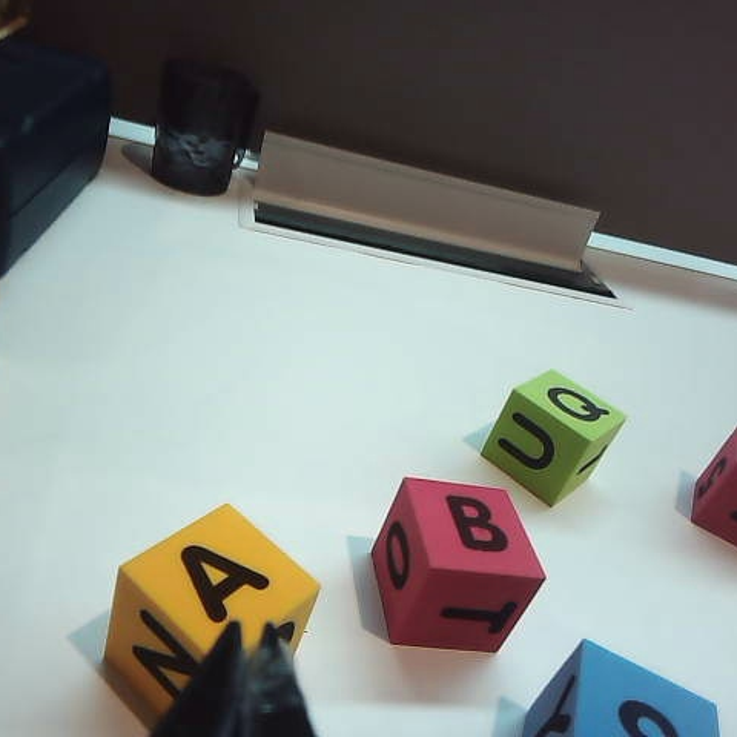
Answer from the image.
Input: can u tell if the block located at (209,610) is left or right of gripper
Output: left
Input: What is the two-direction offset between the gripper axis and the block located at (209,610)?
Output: left 0.026 m and down 0.098 m
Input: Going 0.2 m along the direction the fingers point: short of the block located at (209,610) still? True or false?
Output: false
